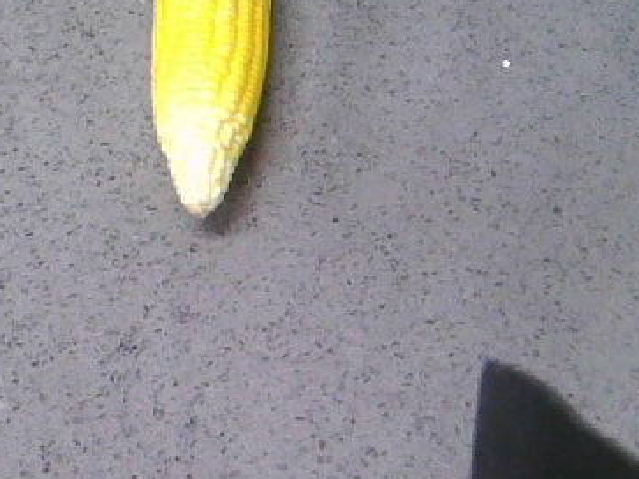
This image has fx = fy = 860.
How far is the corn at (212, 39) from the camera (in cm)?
33.7
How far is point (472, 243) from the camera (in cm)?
32.0
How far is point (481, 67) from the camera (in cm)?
37.7
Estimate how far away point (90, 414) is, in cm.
28.1
